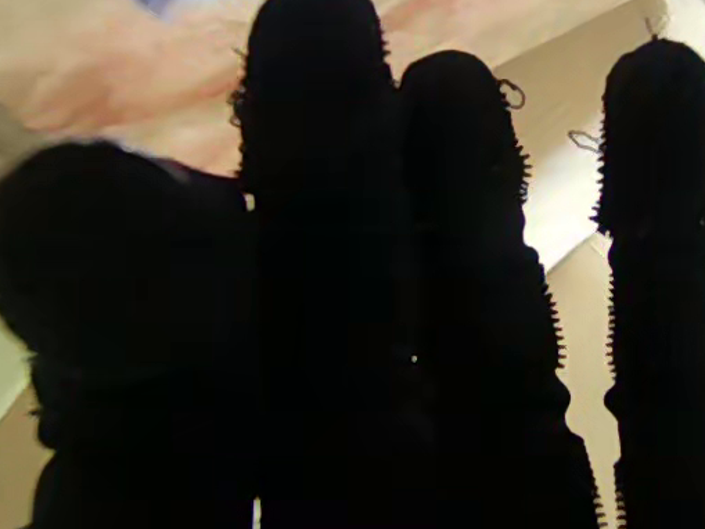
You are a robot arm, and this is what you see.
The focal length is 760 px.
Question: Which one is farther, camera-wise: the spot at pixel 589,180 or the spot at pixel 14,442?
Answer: The spot at pixel 589,180

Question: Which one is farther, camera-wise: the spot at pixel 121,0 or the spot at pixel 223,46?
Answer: The spot at pixel 223,46

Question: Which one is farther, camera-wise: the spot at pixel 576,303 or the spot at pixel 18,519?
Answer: The spot at pixel 576,303

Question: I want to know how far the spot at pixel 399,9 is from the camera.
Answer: 34.5 cm

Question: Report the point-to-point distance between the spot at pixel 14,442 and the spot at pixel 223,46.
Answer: 22.3 cm

